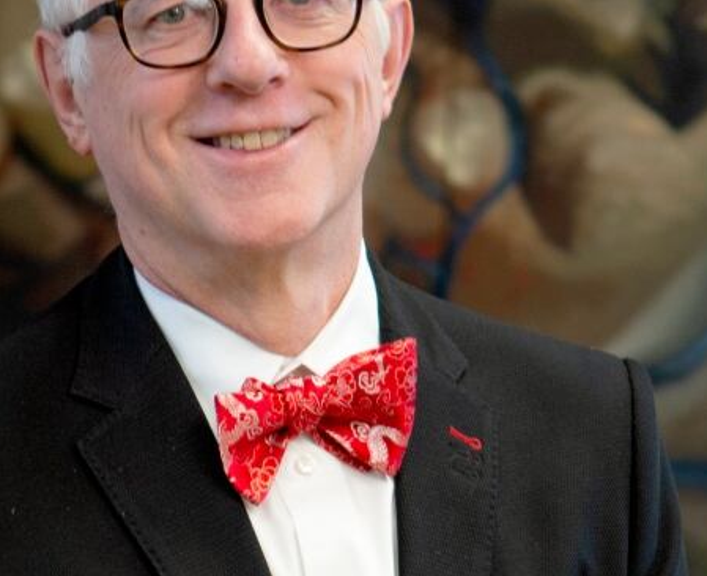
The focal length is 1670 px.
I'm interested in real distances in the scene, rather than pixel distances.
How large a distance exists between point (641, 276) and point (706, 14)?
45 centimetres

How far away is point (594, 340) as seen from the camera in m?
2.87

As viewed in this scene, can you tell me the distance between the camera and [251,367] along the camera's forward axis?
151 cm

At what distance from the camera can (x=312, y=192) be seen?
4.80 feet

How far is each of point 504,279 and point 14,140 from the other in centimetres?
98

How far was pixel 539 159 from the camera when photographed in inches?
113

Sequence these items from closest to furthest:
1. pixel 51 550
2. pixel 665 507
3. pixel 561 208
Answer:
pixel 51 550 → pixel 665 507 → pixel 561 208

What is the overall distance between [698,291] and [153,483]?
1570 mm

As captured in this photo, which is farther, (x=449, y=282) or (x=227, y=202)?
(x=449, y=282)

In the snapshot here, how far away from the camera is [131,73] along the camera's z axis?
1453 mm

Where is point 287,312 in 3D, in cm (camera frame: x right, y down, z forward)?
(-6, 2, 152)

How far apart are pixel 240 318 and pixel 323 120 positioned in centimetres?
19

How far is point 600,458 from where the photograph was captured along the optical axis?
1623 mm

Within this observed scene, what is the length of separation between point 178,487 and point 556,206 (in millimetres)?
1542

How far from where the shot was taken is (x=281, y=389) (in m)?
1.45

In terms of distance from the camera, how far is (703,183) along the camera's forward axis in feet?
9.15

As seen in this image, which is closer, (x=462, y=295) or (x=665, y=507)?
(x=665, y=507)

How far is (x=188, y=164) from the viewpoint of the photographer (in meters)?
1.44

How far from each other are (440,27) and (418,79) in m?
0.10

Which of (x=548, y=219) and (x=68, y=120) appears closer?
(x=68, y=120)

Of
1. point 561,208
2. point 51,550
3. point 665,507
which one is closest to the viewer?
point 51,550

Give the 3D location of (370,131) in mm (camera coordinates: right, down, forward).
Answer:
(16, -144, 1533)

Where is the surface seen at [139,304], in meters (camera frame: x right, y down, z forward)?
(-0.20, 0.02, 1.52)
